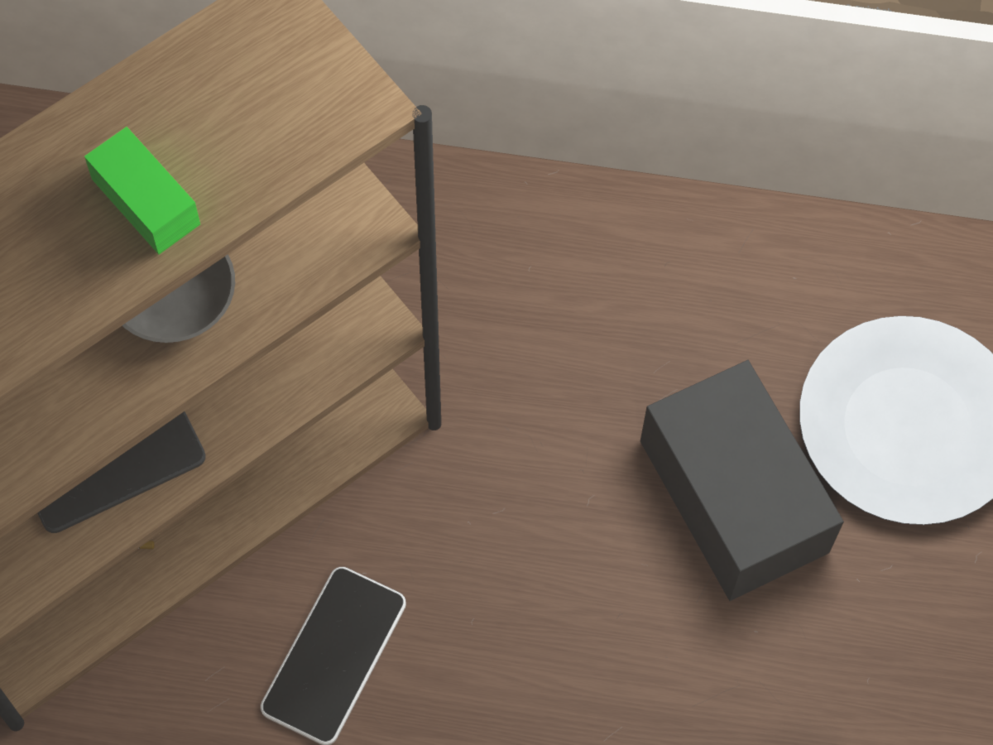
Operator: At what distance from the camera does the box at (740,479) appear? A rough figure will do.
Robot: It's about 7ft away.
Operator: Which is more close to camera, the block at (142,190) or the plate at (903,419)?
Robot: The block is closer.
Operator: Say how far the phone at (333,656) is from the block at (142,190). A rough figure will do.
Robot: I'd say 2ft.
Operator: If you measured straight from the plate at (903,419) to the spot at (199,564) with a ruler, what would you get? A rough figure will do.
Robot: They're about 2ft apart.
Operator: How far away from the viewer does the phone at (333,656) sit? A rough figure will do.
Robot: 7ft, roughly.
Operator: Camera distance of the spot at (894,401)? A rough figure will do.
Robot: Around 7ft.
